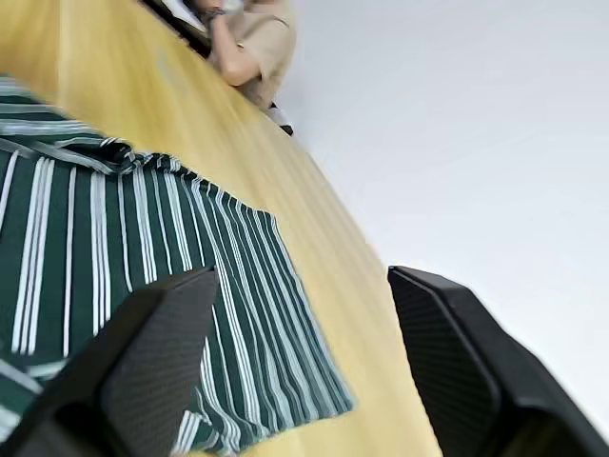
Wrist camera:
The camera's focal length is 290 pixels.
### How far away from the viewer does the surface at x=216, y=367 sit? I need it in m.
About 0.206 metres

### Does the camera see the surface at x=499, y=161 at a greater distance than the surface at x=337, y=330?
Yep

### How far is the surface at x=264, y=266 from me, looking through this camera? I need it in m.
About 0.338 metres

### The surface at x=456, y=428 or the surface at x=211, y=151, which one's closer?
The surface at x=456, y=428

